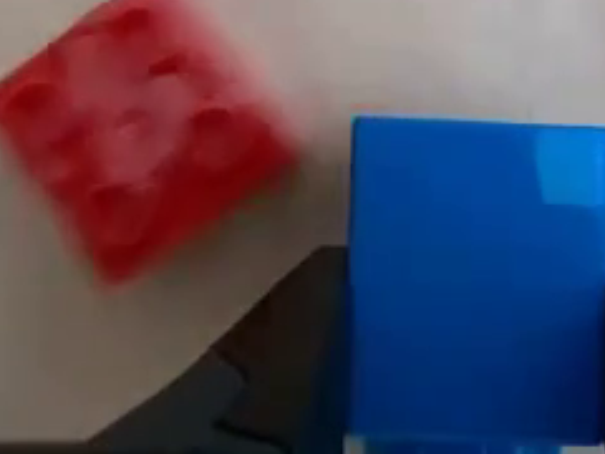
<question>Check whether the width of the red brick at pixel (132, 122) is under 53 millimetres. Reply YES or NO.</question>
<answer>YES.</answer>
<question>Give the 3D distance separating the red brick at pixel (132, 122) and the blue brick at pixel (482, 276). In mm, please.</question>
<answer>~50 millimetres</answer>
